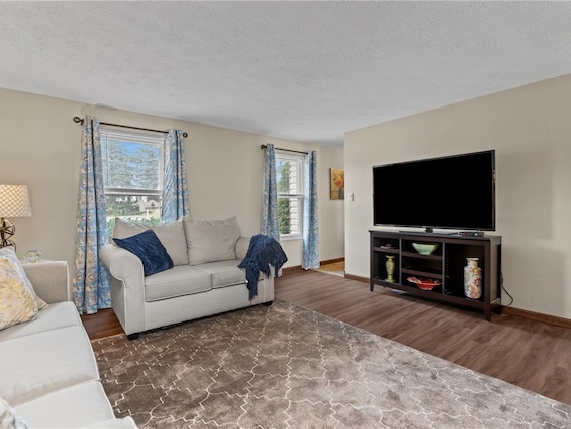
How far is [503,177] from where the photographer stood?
321cm

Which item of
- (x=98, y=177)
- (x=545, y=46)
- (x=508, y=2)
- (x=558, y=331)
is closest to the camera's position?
(x=508, y=2)

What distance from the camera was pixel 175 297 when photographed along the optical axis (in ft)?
9.15

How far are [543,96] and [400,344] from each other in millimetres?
2662

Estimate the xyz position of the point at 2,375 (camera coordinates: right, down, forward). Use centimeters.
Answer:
(-107, 61, 114)

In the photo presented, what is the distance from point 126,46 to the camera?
2223 millimetres

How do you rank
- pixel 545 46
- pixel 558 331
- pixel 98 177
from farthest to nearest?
pixel 98 177, pixel 558 331, pixel 545 46

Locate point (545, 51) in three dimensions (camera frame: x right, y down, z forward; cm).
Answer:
(200, -125, 241)

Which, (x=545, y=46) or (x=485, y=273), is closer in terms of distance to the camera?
(x=545, y=46)

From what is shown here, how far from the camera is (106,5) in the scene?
1.77 metres

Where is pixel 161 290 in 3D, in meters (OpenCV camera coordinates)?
(-1.10, 0.67, 2.70)

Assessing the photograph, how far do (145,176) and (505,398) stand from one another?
3.98 metres

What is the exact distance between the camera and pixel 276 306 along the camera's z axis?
340cm

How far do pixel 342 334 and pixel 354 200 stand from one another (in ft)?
8.02

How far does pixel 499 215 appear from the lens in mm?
3250

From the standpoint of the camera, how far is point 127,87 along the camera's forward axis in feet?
9.72

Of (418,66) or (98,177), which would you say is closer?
(418,66)

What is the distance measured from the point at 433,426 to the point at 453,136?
3067mm

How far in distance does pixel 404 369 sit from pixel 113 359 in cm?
207

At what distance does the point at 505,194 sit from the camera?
320 centimetres

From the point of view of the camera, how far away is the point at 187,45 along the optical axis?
2227 millimetres

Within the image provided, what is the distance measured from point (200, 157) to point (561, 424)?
413 centimetres
